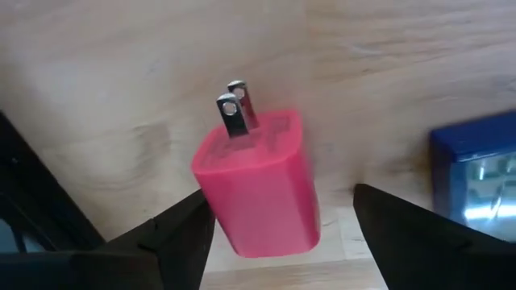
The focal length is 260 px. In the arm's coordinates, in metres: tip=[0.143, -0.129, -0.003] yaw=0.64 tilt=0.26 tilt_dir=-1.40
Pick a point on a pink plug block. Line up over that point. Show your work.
Pink plug block: at (251, 170)
Where the gripper would land: (284, 193)
Error right in the picture ≈ -0.009 m
Error up in the picture ≈ 0.029 m
Picture right, in the arm's axes = (cos(yaw), sin(yaw)) = (cos(0.64), sin(0.64)) = (0.802, 0.597)
Picture up, in the arm's axes = (-sin(yaw), cos(yaw)) = (-0.597, 0.802)
Move = error right × picture right + error up × picture up = -0.009 × (0.802, 0.597) + 0.029 × (-0.597, 0.802) = (-0.025, 0.018) m
Goal = tip + move = (0.143, -0.129) + (-0.025, 0.018) = (0.118, -0.111) m
Distance to move = √((-0.025)² + 0.018²) = 0.031 m
Lined up to begin with (within 0.02 m)? 0.031 ≥ 0.02, so no
